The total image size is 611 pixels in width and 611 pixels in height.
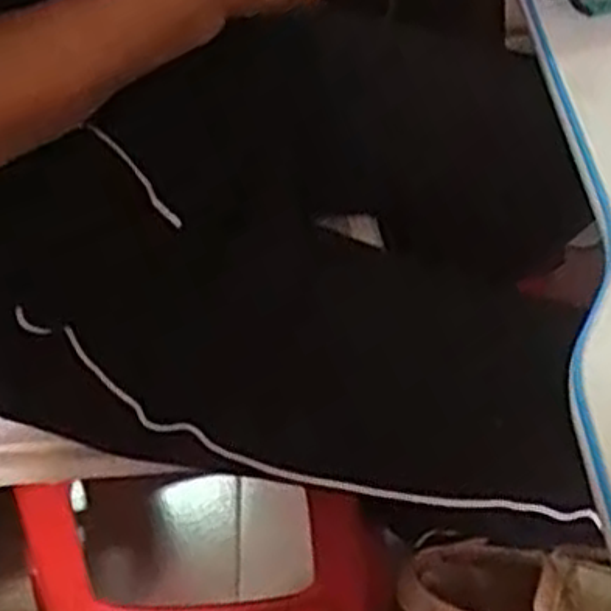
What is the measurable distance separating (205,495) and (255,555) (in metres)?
0.09

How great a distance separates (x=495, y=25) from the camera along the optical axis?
1055mm

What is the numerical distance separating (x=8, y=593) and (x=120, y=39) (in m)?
0.72

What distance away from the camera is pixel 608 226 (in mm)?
490

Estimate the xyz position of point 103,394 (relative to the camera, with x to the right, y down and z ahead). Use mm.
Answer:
(-124, 54, 633)

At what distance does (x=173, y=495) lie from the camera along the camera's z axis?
1.11 metres

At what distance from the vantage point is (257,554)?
111.5 centimetres

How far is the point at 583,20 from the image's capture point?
625 millimetres

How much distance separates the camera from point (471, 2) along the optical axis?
3.425ft

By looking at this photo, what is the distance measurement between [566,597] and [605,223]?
1.899 ft

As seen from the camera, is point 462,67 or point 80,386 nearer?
point 80,386

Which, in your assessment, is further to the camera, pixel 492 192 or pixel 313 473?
pixel 492 192

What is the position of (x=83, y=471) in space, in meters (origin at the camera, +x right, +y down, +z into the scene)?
(-0.146, 0.109, 0.685)

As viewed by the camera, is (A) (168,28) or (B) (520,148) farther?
(B) (520,148)

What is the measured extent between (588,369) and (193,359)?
0.27 m

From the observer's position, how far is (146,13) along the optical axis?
519 mm

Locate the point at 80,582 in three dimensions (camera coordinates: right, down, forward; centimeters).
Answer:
(-19.7, 24.3, 91.8)

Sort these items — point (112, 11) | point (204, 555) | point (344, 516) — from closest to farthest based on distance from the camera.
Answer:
1. point (112, 11)
2. point (344, 516)
3. point (204, 555)

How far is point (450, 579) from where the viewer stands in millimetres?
992

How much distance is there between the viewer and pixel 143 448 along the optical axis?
662 millimetres

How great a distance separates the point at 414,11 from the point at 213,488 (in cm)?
54.2

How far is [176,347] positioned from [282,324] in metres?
0.07

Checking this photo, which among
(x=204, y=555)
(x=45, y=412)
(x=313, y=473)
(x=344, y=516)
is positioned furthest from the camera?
(x=204, y=555)
